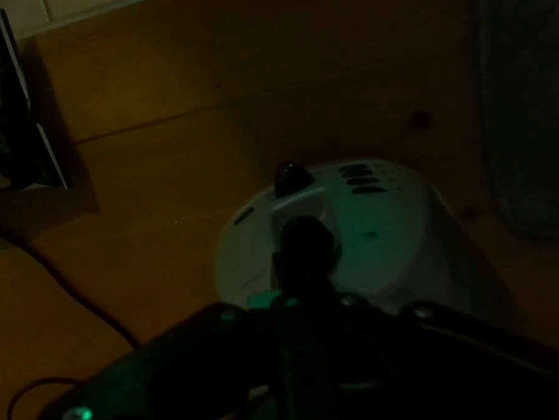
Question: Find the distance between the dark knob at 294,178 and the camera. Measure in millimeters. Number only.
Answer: 259

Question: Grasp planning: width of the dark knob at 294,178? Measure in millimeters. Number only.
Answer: 20

